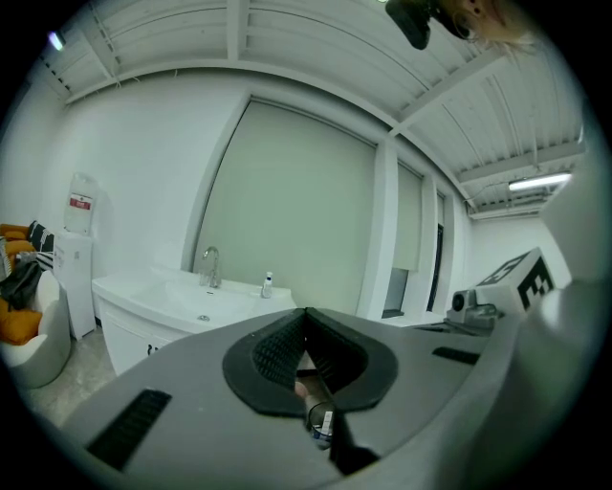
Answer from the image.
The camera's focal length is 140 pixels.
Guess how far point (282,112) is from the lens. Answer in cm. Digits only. 116.1
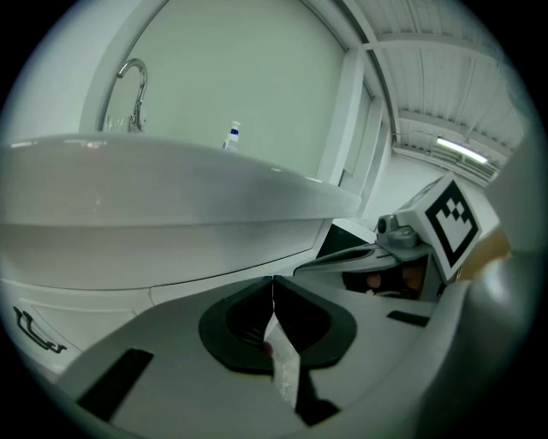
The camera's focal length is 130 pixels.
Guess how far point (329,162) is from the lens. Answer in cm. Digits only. 107.9
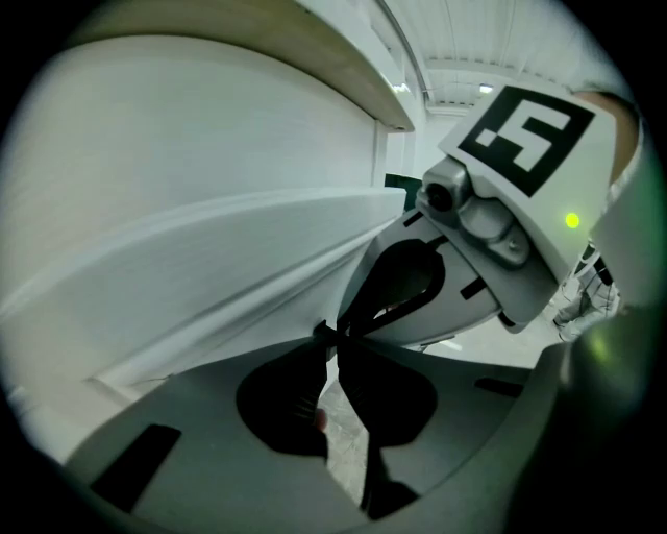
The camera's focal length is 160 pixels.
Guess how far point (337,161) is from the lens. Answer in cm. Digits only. 13.1
